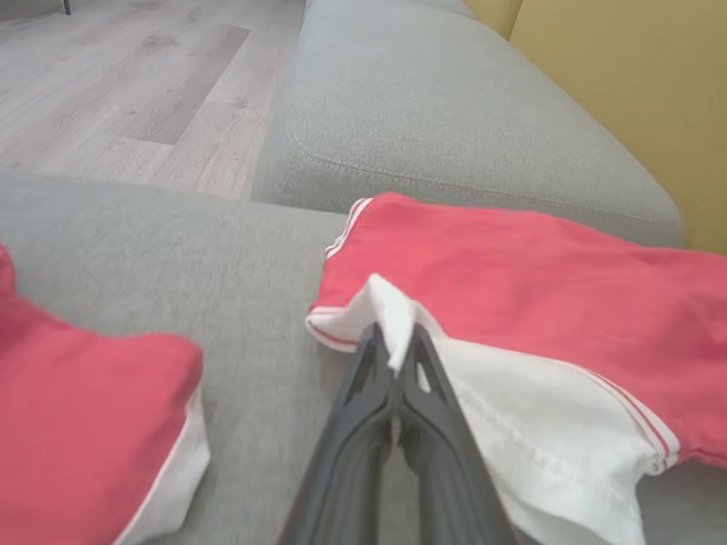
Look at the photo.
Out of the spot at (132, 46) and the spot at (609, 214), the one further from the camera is the spot at (132, 46).
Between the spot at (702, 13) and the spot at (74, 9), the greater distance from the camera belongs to the spot at (74, 9).
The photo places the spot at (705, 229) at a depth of 23.1 inches.
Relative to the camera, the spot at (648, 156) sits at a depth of 27.8 inches.
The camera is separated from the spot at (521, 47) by 49.9 inches.
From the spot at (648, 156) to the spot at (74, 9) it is 83.2 inches.
